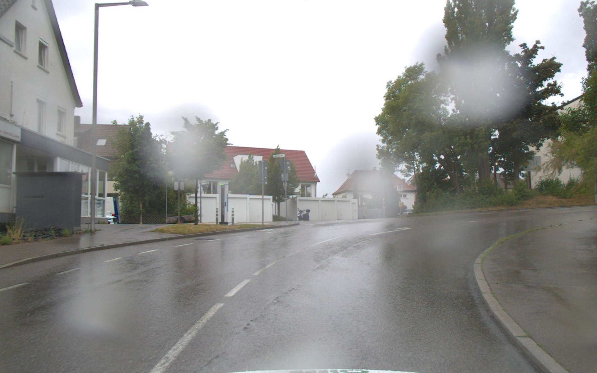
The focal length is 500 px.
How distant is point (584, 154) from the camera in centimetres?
1210

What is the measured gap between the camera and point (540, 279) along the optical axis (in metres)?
7.92

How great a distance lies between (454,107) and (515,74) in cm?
703

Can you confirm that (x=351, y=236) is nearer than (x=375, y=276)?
No

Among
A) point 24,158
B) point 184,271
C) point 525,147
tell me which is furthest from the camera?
point 525,147

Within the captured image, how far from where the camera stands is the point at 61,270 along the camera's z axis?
9.62 m

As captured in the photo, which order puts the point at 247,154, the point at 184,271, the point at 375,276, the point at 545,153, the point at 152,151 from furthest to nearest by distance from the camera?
1. the point at 247,154
2. the point at 152,151
3. the point at 545,153
4. the point at 184,271
5. the point at 375,276

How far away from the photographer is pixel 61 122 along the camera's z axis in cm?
2607

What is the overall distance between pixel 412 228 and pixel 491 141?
1261 inches

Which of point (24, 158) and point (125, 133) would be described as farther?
point (125, 133)

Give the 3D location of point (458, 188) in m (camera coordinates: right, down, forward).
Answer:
(14.18, 0.46, 45.78)

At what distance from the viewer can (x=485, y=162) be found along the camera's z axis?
42363 mm

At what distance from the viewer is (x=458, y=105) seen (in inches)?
1644

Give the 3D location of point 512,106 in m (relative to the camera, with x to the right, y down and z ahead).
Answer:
(16.57, -5.82, 39.84)

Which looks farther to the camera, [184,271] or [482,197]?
[482,197]

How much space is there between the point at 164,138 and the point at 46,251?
4981cm

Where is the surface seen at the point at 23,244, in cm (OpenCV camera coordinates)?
(-734, 153, 1318)

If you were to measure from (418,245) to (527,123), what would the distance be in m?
30.7

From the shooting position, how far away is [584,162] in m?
12.1

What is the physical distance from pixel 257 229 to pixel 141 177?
1949cm

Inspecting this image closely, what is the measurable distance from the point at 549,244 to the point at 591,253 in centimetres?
199

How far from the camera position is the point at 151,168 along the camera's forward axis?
38199mm

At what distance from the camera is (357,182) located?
7569cm
